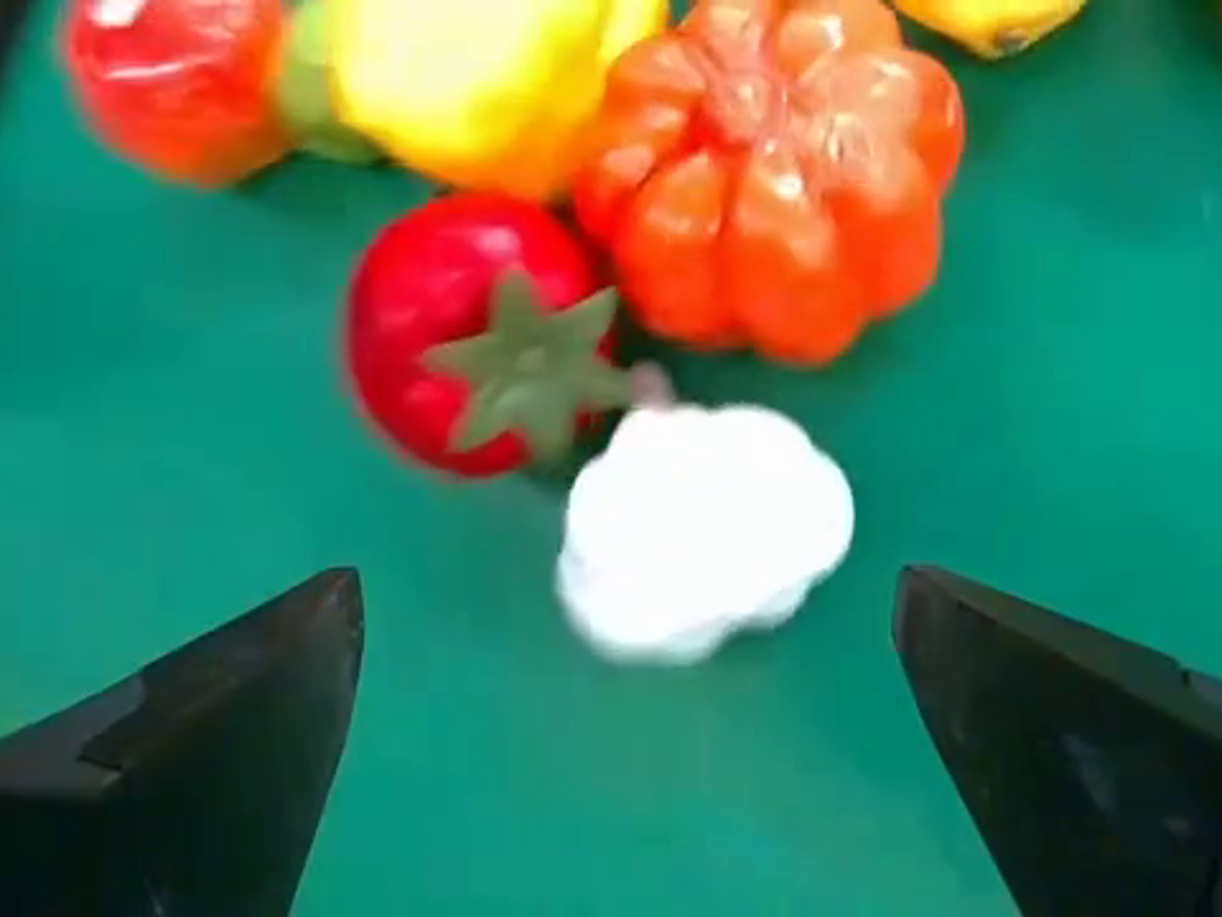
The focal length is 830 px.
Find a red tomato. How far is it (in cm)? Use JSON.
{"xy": [487, 332], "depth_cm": 18.2}
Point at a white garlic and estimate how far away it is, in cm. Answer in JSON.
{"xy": [703, 531], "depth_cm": 16.7}
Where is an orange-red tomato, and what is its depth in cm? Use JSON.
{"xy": [770, 174], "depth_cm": 16.3}
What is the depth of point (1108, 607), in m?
0.172
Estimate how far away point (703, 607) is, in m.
0.168
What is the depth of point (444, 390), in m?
0.189
